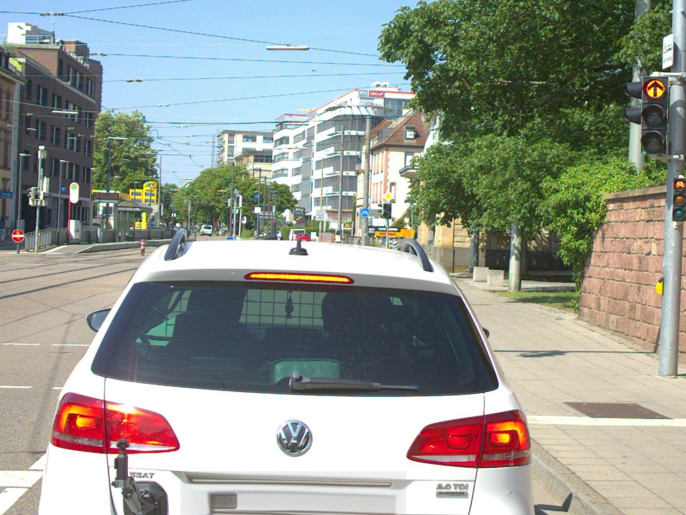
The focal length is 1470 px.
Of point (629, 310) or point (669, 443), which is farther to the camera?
point (629, 310)

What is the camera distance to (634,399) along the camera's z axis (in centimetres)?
1334

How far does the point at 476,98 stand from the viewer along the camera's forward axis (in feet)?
98.5

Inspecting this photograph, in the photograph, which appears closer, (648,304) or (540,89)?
(648,304)

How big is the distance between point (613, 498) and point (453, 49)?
18980 mm

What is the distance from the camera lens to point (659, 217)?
19.6 meters

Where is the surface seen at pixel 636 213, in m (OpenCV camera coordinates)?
(4.18, -0.62, 20.94)

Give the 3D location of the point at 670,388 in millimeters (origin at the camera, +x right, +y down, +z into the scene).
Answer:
(3259, 1288, 14649)

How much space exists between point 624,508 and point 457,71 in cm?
2155

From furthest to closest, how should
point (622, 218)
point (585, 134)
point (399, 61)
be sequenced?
point (585, 134), point (399, 61), point (622, 218)

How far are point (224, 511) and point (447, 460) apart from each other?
0.72 metres

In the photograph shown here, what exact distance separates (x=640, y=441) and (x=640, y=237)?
10.4 meters

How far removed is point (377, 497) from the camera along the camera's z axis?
459 cm

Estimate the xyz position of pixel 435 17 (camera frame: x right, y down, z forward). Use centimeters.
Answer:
(169, -435, 2687)

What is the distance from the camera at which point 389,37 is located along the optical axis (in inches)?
1128

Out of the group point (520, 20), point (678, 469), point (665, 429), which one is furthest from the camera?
point (520, 20)

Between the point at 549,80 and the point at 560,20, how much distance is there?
3836 millimetres

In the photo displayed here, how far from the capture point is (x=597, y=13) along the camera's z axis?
24900 millimetres

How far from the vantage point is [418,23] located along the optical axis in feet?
93.8

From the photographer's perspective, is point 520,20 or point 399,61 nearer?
point 520,20

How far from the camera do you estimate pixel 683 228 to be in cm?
1533

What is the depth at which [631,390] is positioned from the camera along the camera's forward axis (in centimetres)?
1434

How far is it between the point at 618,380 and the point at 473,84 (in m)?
14.2
